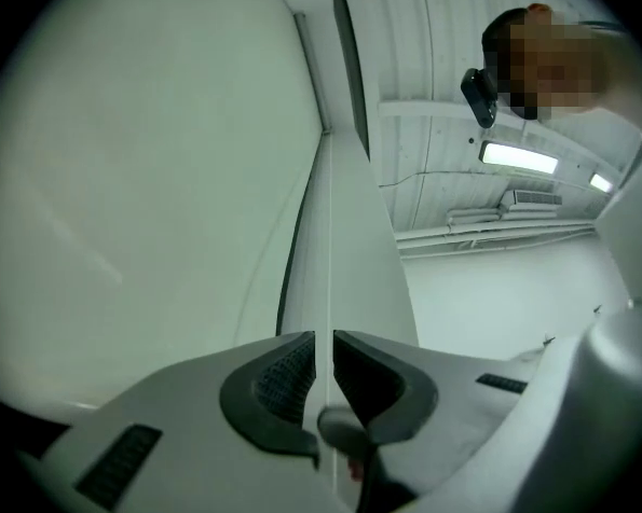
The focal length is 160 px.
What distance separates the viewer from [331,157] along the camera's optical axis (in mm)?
668

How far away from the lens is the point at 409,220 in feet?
6.875

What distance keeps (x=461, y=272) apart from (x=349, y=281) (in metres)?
2.438

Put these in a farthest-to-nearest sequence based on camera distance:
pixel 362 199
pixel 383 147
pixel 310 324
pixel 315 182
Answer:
pixel 383 147
pixel 315 182
pixel 362 199
pixel 310 324

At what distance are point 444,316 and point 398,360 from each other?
7.413 feet

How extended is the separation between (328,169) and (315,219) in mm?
295

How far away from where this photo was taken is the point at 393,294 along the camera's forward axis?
10.46 inches

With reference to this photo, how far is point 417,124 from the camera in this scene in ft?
3.595

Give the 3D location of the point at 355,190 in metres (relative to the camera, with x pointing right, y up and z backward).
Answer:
(0.106, 0.207, -0.476)

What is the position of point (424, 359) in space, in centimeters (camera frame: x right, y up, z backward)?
(4.7, -4.8, -6.0)

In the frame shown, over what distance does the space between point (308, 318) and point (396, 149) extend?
173.9cm

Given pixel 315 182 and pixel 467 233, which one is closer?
pixel 315 182

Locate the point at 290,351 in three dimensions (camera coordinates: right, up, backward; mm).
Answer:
(-16, -49, -77)

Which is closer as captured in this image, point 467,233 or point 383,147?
point 383,147

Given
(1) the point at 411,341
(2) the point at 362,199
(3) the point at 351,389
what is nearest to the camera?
(3) the point at 351,389

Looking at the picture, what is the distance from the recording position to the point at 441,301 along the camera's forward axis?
68.36 inches

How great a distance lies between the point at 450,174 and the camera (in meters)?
1.437

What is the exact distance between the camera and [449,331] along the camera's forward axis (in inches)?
59.82

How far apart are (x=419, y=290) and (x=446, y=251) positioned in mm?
715

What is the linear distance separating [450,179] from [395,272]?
206.4 cm

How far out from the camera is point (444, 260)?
199.6 cm

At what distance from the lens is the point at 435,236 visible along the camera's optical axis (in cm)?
176.3

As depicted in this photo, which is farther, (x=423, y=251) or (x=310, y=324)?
(x=423, y=251)
